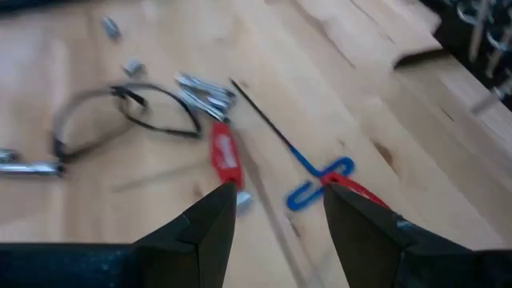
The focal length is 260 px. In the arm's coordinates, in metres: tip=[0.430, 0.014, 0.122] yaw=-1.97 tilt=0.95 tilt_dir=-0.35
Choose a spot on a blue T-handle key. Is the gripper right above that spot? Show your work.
Blue T-handle key: pixel (320, 180)
Spot straight below the gripper: (280, 251)
Gap right in the picture ~ 0.039 m
Gap up in the picture ~ 0.061 m
Picture right, in the arm's axes = (cos(yaw), sin(yaw)) = (cos(-1.97), sin(-1.97)) = (-0.389, -0.921)
Picture up, in the arm's axes = (-sin(yaw), cos(yaw)) = (0.921, -0.389)
Move = gap right * picture right + gap up * picture up = 0.039 * (-0.389, -0.921) + 0.061 * (0.921, -0.389) = (0.041, -0.060) m
New position = tip + move = (0.430, 0.014) + (0.041, -0.060) = (0.471, -0.046) m
Distance to move = sqrt(0.041**2 + (-0.060)**2) = 0.073 m
Lined up (within 0.02 m)? 0.073 >= 0.02, so no
